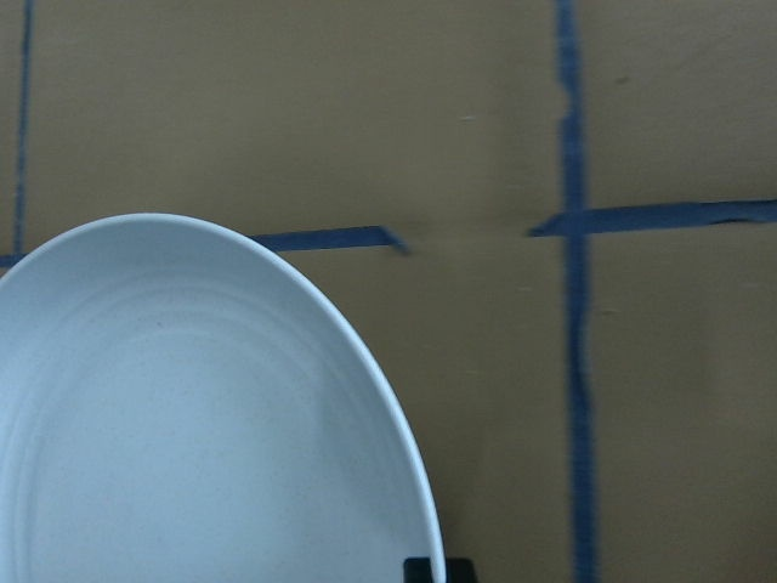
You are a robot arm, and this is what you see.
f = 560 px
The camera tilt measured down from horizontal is 63 deg.
